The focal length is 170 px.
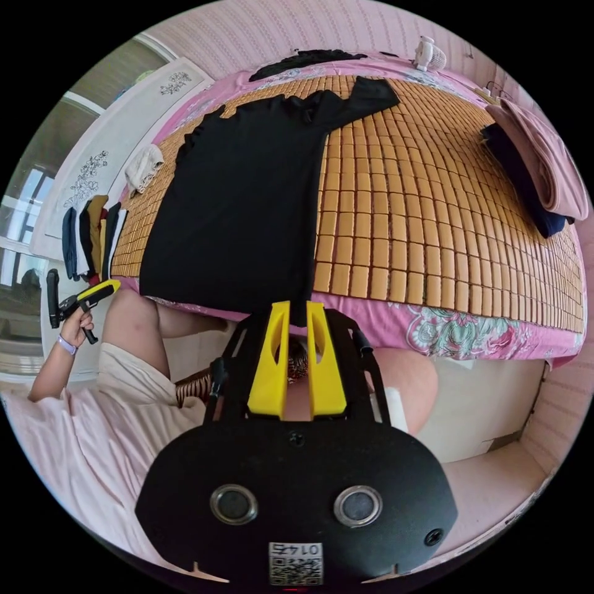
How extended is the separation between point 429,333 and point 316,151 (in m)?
0.303

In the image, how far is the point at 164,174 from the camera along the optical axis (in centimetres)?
36.3

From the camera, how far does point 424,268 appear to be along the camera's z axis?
0.165m

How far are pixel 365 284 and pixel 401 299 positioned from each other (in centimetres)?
4.5

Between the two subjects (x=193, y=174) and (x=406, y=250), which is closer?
(x=406, y=250)

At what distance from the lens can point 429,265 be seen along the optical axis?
0.533ft

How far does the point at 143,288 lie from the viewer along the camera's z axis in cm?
31.0

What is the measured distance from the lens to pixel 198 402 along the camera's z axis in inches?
8.71

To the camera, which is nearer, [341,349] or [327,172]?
[341,349]

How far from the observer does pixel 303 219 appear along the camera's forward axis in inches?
8.18

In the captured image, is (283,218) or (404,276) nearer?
(404,276)

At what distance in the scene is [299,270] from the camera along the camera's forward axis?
0.665 ft

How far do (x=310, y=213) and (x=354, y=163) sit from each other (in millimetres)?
115

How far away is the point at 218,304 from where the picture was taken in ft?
0.798

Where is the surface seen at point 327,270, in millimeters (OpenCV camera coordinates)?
(33, -40, 195)

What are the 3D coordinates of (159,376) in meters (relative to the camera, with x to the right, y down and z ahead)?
(-0.277, 0.143, 0.265)

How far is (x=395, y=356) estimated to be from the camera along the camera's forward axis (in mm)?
184

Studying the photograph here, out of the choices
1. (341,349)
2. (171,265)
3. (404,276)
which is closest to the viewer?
(341,349)

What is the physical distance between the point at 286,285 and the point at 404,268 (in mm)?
138

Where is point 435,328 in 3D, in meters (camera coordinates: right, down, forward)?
(0.162, 0.028, 0.165)

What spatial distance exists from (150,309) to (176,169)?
369 mm

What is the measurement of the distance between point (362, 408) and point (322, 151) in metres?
0.317

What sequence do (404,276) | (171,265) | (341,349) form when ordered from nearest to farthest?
1. (341,349)
2. (404,276)
3. (171,265)
